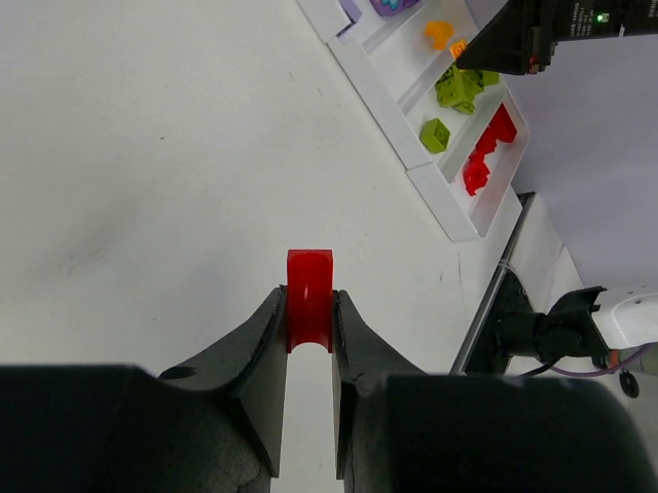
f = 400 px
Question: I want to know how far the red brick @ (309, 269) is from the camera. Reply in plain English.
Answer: 13.8cm.

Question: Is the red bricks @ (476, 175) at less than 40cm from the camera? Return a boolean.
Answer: False

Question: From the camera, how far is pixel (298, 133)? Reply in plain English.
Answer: It's roughly 40.5cm from the lens.

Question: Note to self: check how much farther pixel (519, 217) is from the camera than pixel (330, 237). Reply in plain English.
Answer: 27.7cm.

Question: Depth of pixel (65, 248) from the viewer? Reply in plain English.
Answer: It's 26.8cm away.

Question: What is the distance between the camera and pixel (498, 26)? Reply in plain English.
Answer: Looks like 40.8cm.

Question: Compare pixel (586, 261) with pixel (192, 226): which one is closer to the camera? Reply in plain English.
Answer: Closer: pixel (192, 226)

